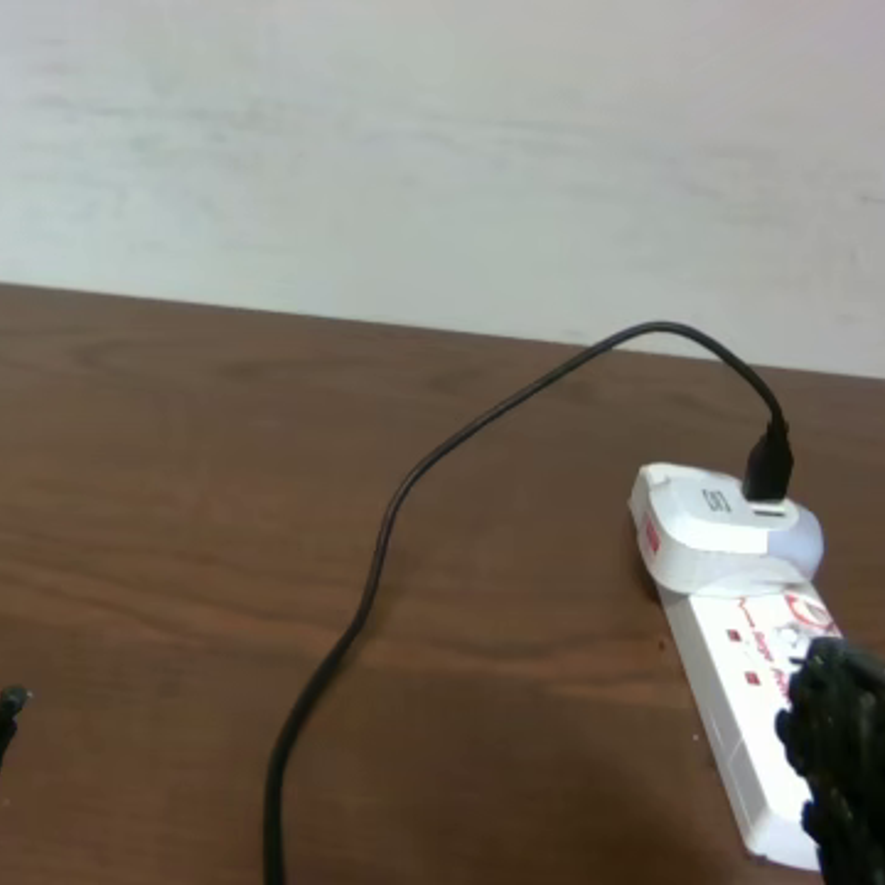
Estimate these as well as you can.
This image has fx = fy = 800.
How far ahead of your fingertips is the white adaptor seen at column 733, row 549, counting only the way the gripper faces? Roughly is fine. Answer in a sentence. For the fingertips to be even with the white adaptor seen at column 733, row 549, the arm must advance 20 cm.
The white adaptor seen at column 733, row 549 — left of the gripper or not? No.
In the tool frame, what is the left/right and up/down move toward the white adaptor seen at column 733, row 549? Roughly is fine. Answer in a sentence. In the tool frame, pointing the fingers straight at the white adaptor seen at column 733, row 549 calls for a shift of 15 cm to the right and 10 cm down.
